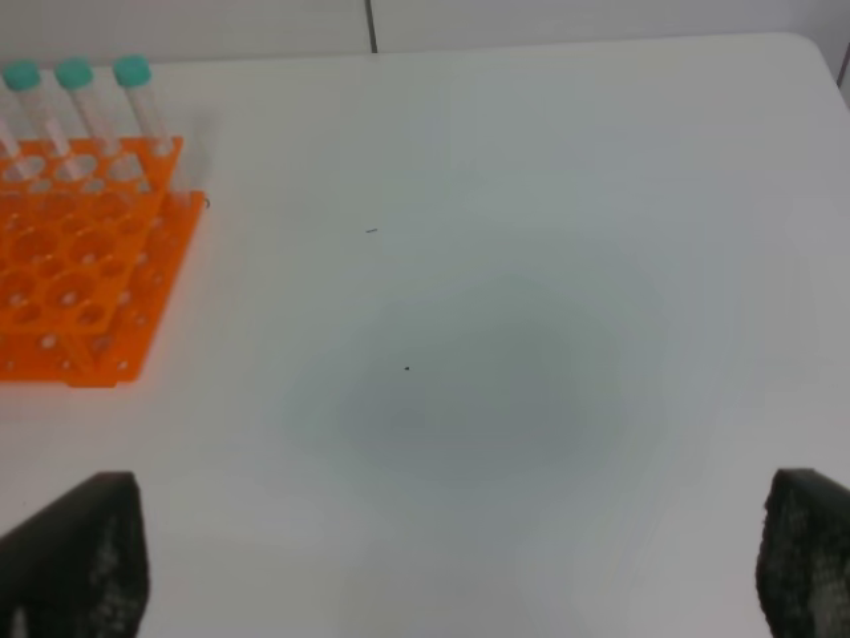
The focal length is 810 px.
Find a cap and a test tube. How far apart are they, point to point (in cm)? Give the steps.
Cap: pixel (130, 69), depth ≈ 41.3 cm
Test tube: pixel (75, 76), depth ≈ 41.2 cm
Offset across the image ≈ 2.8 cm
Depth offset = 41.3 − 41.2 = 0.1 cm
Total distance = √(offset across the image² + depth offset²) = √(2.8² + 0.1²) = 2.8 cm
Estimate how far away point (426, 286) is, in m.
0.429
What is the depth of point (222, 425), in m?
0.371
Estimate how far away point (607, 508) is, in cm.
34.4
